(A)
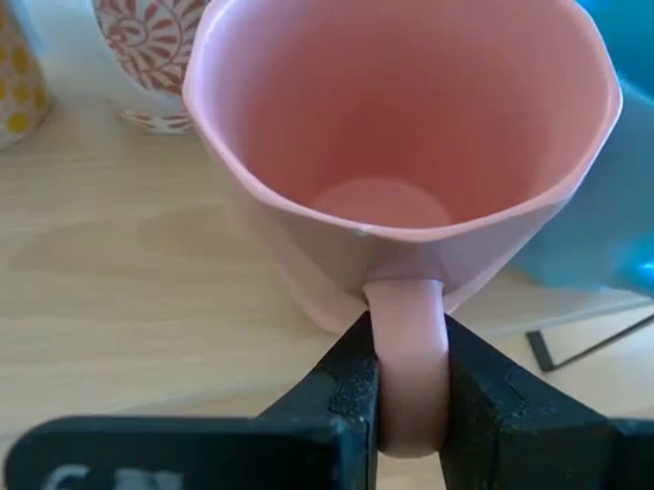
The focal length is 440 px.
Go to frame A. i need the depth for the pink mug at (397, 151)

0.151 m

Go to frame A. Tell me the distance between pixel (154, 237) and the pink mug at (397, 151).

0.107 m

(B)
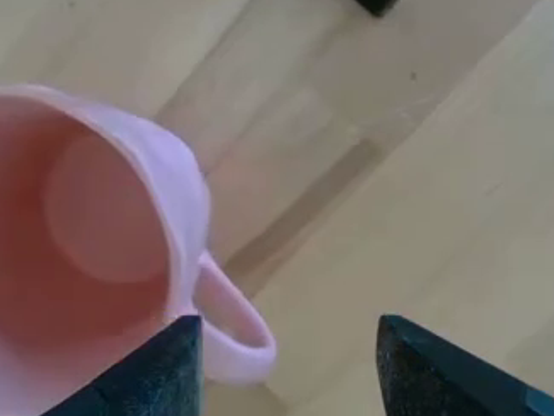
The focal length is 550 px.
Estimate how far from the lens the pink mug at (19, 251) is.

0.197 m

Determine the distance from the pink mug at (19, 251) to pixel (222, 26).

0.115 m

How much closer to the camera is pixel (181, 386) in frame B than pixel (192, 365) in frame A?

0.081 m

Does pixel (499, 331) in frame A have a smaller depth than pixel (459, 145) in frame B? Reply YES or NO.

YES

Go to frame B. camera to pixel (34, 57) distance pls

0.219 m

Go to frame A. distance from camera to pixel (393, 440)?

0.079 m

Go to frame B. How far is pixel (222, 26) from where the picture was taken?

0.215 m

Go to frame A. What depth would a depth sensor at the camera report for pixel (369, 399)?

0.064 m

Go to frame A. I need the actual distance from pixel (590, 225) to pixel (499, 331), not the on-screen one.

0.055 m

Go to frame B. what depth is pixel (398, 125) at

0.219 m

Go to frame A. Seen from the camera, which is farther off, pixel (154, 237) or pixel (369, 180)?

pixel (154, 237)

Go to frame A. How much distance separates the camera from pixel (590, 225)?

0.138 m

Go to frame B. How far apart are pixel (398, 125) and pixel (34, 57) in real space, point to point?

0.147 m

